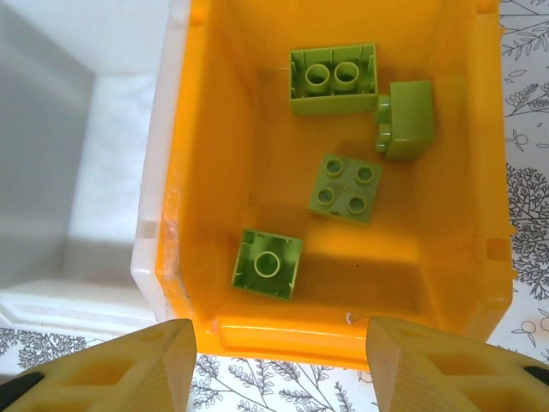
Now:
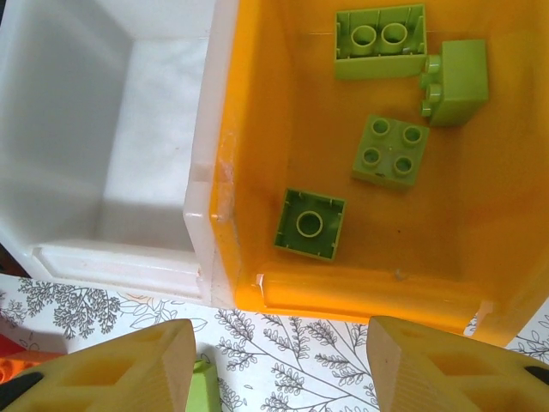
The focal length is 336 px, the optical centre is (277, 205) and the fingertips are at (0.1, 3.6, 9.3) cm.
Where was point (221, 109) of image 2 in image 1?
[166, 164]
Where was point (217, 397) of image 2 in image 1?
out of view
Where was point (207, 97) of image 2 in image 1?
[153, 150]
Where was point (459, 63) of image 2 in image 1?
[405, 105]
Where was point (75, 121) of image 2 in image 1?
[34, 162]
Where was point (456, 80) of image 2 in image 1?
[403, 121]
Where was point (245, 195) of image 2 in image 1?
[195, 246]
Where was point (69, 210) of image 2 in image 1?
[30, 252]
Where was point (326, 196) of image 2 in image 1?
[282, 237]
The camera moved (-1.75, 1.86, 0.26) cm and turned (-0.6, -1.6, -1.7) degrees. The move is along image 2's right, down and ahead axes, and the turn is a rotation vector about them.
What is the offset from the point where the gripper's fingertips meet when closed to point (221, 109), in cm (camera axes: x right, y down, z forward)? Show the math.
In image 1: (166, 164)
Lens distortion: small
With the camera's turn undone = (166, 164) rotated by (0.6, 1.6, 1.7) degrees = (177, 158)
Shift in y = 158 - 109 = 49 px
Pixels from centre = 158 - 205 = -47 px
Depth = (focal length × move down - pixels from centre × move ahead) / shift = (336 × 1.86 - (-47) × 0.26) / 49 = (624.96 - (-12.22)) / 49 = 637.18 / 49 = 13.0 cm
Right of the camera = (x - centre x) × depth / focal length = (221 - 277) × 13.0 / 336 = -2.2 cm
Down from the camera = (y - centre y) × depth / focal length = (109 - 205) × 13.0 / 336 = -3.7 cm
Offset = (right, down, depth) - fingertips = (-2.2, -3.7, 13.0) - (0.1, 3.6, 9.3) = (-2.3, -7.3, 3.7) cm
Between the fingers? no
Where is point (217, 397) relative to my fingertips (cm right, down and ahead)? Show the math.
In image 1: out of view, so can't triangulate
Depth by eye ≈ 18.5 cm
Right of the camera = (x - centre x) × depth / focal length = (217 - 277) × 18.5 / 336 = -3.3 cm
Down from the camera = (y - centre y) × depth / focal length = (397 - 205) × 18.5 / 336 = 10.6 cm
Offset = (right, down, depth) - fingertips = (-3.3, 10.6, 18.5) - (0.1, 3.6, 9.3) = (-3.4, 7.0, 9.2) cm
Between the fingers? no
